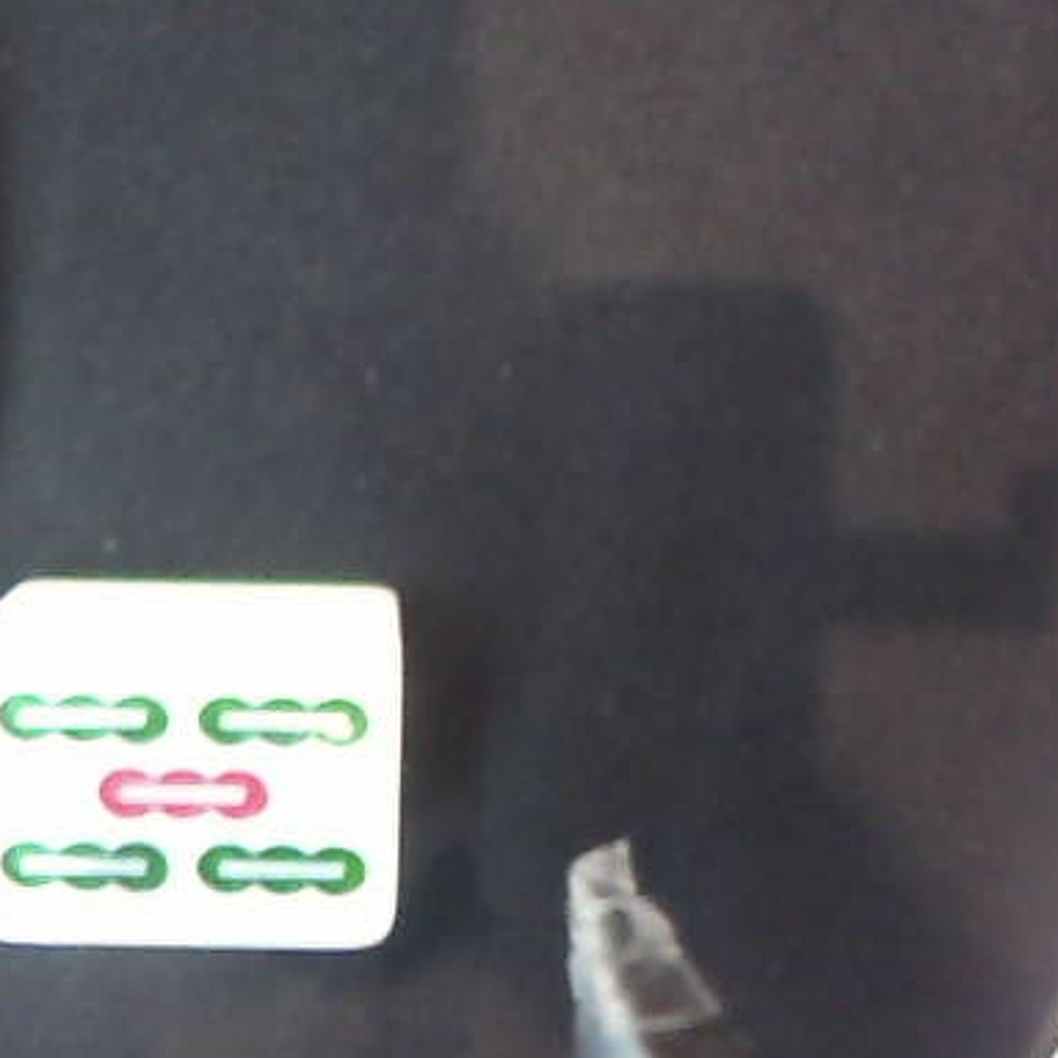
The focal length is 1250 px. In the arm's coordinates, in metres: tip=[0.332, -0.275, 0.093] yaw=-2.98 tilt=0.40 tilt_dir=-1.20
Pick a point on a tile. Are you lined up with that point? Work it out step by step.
Tile: at (186, 761)
Going straight down, the gripper lands at: (310, 750)
Offset right in the image ≈ -0.013 m
Offset up in the image ≈ -0.002 m
Image right, in the arm's axes = (cos(yaw), sin(yaw)) = (cos(-2.98), sin(-2.98)) = (-0.987, -0.161)
Image up, in the arm's axes = (-sin(yaw), cos(yaw)) = (0.161, -0.987)
Move = offset right × image right + offset up × image up = -0.013 × (-0.987, -0.161) + (-0.002) × (0.161, -0.987) = (0.013, 0.004) m
Target = tip + move = (0.332, -0.275) + (0.013, 0.004) = (0.345, -0.271) m
Length of the move = √(0.013² + 0.004²) = 0.014 m
Lined up (within 0.02 m)? 0.014 < 0.02, so yes
